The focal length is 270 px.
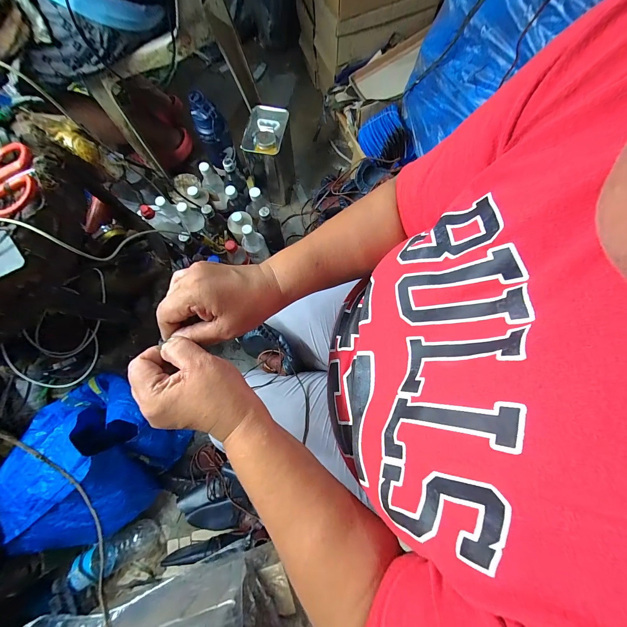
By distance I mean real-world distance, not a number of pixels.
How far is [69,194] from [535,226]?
20.89 inches

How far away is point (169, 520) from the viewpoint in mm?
748

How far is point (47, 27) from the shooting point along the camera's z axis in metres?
0.520

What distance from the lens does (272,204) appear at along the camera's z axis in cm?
93.8

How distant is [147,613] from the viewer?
459 millimetres

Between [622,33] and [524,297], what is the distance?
13.3 centimetres

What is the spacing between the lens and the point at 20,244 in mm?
319

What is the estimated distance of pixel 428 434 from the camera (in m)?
0.167

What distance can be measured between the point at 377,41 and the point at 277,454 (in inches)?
44.05

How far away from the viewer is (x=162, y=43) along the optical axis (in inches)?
23.86

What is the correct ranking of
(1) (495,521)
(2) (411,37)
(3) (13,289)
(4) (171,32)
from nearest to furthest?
1. (1) (495,521)
2. (3) (13,289)
3. (4) (171,32)
4. (2) (411,37)

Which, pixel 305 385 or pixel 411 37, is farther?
pixel 411 37

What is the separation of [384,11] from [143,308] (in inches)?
39.62

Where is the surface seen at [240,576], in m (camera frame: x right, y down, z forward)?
(-0.136, 0.486, 0.499)

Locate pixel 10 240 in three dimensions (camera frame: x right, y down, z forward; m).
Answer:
(-0.349, -0.084, 0.310)

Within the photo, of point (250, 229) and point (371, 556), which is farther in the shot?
point (250, 229)

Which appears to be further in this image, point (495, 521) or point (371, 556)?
point (371, 556)

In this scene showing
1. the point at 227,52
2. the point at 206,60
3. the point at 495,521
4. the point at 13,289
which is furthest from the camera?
the point at 206,60

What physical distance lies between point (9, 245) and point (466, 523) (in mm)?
497

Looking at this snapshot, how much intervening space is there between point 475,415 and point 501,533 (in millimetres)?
52

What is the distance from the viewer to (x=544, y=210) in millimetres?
145

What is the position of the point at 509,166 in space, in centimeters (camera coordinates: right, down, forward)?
(12.3, -9.2, 16.8)

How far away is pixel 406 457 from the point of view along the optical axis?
0.583ft
